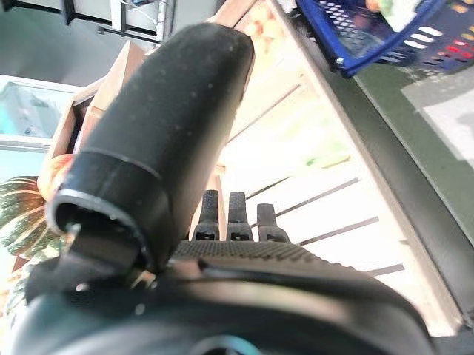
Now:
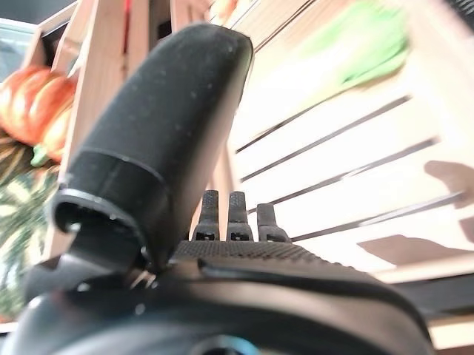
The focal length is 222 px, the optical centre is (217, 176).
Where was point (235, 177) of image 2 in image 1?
hidden
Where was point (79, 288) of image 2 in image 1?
on the gripper
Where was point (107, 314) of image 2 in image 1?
on the gripper
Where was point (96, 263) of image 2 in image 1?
on the gripper
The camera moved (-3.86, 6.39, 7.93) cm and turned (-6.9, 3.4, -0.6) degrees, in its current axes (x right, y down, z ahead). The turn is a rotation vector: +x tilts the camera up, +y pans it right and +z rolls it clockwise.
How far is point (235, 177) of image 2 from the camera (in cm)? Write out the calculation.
Same point in image 1: hidden, so can't triangulate
Estimated depth ≈ 40.8 cm
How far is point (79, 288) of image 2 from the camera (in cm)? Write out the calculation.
Same point in image 1: it moves with the camera, so can't triangulate
Estimated depth ≈ 4.7 cm
